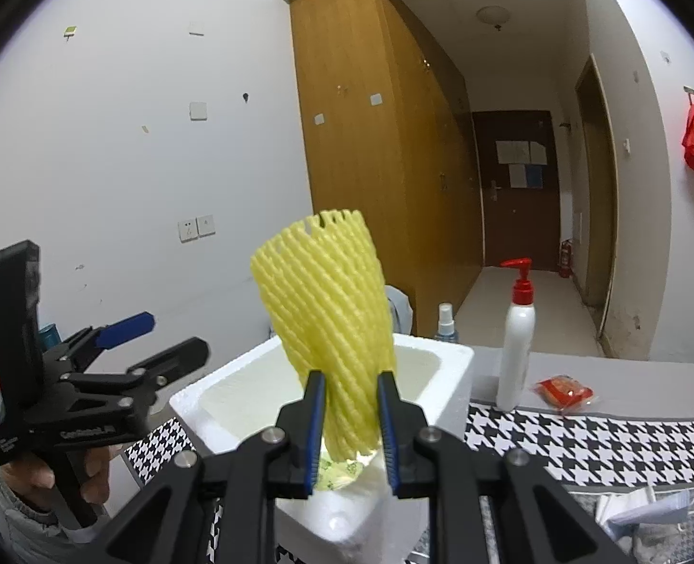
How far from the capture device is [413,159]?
143.9 centimetres

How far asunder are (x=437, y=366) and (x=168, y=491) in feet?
0.648

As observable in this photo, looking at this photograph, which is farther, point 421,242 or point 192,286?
point 421,242

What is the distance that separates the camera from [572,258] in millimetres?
2725

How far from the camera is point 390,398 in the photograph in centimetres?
9.6

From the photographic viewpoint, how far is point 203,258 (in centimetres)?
113.5

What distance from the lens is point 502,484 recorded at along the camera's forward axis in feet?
0.183

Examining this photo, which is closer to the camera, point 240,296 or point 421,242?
point 240,296

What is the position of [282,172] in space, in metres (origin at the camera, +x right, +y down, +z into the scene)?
(-0.346, -0.591, 1.469)

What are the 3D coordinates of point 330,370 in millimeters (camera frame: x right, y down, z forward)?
(-7, 36, 114)

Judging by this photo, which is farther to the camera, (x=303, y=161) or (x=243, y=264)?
(x=303, y=161)

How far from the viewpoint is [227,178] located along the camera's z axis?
3.942 feet

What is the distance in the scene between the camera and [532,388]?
351 mm

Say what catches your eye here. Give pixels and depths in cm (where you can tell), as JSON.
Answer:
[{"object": "small spray bottle", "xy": [444, 323], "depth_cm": 38.6}, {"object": "yellow foam net sleeve", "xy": [331, 332]}, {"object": "white pump bottle", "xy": [517, 347], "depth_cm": 29.8}, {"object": "red packet", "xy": [565, 392], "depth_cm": 29.6}]

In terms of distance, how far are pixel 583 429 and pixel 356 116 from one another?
155.8 centimetres

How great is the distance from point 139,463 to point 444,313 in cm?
50.0

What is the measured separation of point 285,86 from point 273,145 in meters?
0.416

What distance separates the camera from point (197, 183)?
107.8 cm
